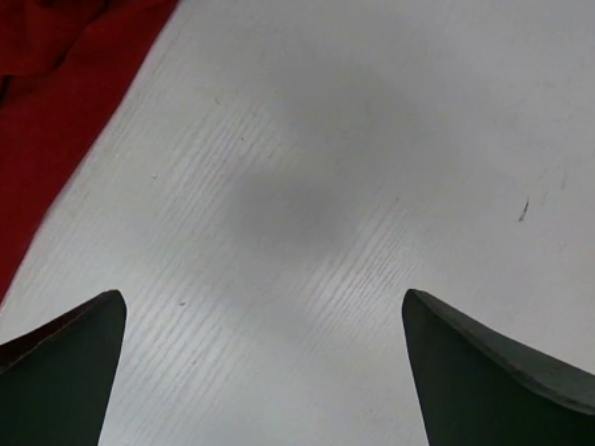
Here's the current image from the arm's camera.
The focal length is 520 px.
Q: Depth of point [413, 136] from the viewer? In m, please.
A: Roughly 0.29 m.
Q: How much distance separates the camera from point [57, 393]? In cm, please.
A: 10 cm from the camera.
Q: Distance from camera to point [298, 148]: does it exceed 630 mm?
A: nope
